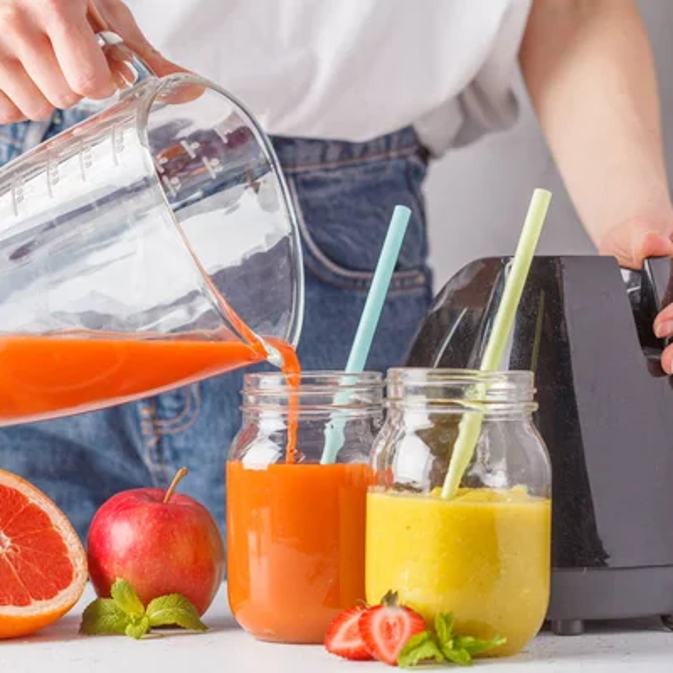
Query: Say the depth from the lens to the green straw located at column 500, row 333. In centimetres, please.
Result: 98.9 centimetres
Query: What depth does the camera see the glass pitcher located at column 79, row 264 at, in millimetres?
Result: 1011 millimetres
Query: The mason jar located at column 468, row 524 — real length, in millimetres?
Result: 133 millimetres
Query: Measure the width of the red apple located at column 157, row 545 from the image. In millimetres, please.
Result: 71 millimetres
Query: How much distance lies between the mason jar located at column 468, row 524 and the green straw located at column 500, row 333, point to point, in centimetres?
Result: 9.2 centimetres
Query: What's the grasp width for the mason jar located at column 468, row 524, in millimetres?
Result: 84 millimetres
